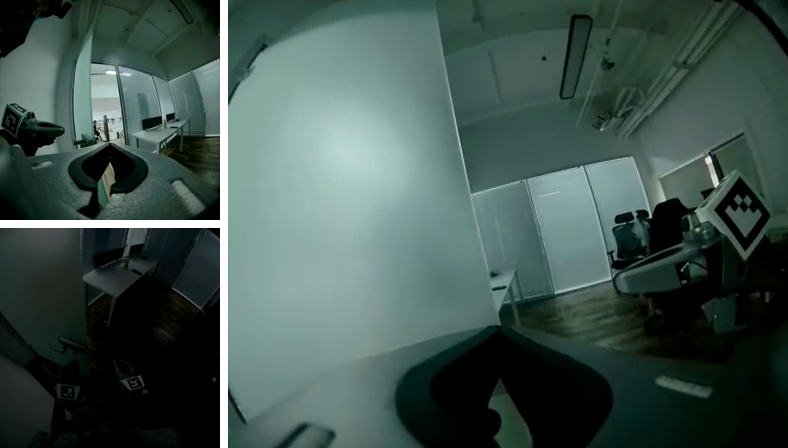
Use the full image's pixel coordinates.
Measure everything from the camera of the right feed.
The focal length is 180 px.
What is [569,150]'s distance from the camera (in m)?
3.23

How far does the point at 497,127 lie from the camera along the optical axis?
333.5cm

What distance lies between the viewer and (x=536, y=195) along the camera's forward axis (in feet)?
10.78

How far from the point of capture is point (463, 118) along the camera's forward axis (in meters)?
3.04

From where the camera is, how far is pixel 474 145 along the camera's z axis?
3342 millimetres

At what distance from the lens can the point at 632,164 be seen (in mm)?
3187

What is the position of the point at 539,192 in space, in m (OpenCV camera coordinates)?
(0.592, -0.609, 3.286)

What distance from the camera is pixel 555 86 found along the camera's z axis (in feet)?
8.64

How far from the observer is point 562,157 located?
323.5 centimetres

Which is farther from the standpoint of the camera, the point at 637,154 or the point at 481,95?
the point at 637,154

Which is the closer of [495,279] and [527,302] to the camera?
[495,279]

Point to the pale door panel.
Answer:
[337,202]

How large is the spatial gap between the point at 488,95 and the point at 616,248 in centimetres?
352.1

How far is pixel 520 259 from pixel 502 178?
5.140ft

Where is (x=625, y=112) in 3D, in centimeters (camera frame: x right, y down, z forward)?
(220.4, -212.6, 271.9)

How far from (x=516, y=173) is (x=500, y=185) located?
37.3 centimetres

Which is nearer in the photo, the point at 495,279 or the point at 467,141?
the point at 495,279

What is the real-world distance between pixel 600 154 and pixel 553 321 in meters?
3.14
